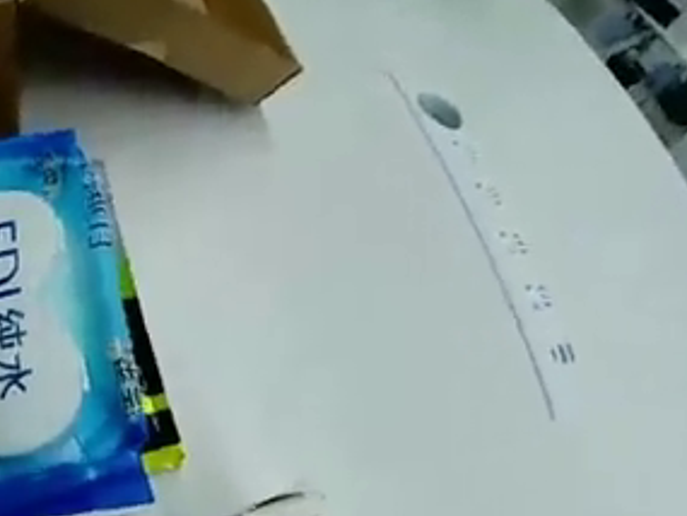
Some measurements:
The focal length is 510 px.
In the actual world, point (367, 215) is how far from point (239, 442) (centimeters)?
15.7
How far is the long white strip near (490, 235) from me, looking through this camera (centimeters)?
34.9
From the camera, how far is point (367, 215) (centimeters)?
30.4
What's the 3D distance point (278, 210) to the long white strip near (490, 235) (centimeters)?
15.5
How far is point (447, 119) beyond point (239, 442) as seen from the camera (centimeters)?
21.1
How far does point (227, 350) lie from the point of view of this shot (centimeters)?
22.0
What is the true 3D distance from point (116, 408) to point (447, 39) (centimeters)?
50.2
